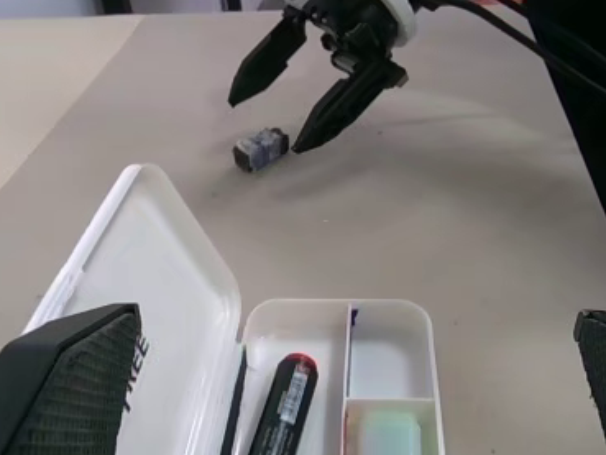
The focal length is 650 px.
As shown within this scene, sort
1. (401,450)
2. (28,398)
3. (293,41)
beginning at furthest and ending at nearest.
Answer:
(293,41)
(401,450)
(28,398)

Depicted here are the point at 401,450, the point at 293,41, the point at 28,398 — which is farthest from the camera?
the point at 293,41

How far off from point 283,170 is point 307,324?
0.163m

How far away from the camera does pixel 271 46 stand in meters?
0.446

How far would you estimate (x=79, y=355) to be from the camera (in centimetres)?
7.7

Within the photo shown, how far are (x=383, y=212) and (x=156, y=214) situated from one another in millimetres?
174

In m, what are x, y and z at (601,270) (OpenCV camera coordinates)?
(0.160, 0.023, 0.341)

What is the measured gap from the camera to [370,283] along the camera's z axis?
0.345 m

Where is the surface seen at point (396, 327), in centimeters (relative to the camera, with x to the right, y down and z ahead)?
(4.5, 4.8, 30.7)

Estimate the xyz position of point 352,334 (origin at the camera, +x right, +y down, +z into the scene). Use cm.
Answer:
(2.4, 5.1, 30.7)

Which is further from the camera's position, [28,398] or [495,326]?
[495,326]

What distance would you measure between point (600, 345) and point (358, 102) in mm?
325

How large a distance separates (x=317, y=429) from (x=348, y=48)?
9.21 inches

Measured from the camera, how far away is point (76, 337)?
3.14 inches

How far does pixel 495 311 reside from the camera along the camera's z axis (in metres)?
0.319

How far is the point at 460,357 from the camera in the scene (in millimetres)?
298

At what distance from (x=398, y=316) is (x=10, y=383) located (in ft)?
0.841

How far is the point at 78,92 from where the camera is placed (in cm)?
59.4

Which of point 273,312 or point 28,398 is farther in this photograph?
point 273,312

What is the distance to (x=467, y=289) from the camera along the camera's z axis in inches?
13.18

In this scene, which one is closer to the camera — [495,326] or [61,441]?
[61,441]

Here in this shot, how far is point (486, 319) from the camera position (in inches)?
12.42

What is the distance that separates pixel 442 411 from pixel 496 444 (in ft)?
0.089
